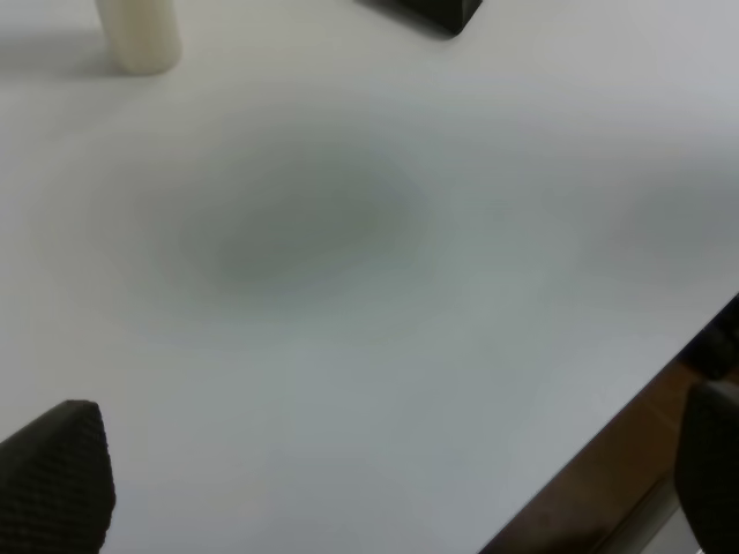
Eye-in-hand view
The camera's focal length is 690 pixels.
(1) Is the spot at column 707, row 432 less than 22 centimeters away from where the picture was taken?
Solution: Yes
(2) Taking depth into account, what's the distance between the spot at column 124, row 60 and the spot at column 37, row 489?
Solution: 33.9 centimeters
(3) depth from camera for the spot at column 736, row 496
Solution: 10.5 centimeters
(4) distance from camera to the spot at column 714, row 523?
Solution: 11.1 centimeters
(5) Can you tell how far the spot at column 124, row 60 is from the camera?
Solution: 38.6 centimeters
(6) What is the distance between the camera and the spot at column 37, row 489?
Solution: 9.5 centimeters
